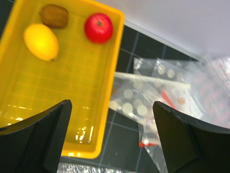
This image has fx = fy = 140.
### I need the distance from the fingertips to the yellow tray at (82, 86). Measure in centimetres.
About 24.0 cm from the yellow tray at (82, 86).

